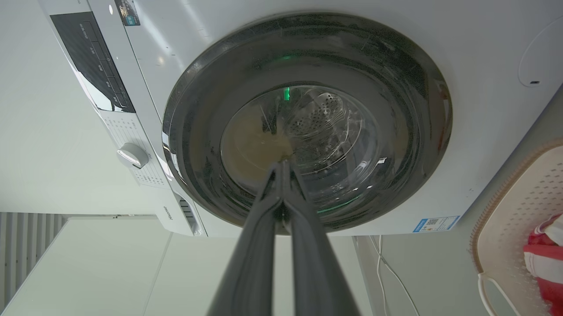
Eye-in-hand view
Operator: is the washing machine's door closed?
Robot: yes, it's closed
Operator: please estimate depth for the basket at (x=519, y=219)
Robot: 0.363 m.
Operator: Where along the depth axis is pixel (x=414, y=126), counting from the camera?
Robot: 0.351 m.
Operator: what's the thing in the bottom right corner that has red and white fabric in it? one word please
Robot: basket
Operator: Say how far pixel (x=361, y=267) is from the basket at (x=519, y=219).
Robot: 1.135 m.
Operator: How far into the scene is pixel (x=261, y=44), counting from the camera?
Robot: 0.282 m.
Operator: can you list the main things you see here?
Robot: washing machine, laundry basket, red and white fabric, cable, gripper
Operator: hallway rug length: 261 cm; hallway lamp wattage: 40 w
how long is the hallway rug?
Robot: 261 cm
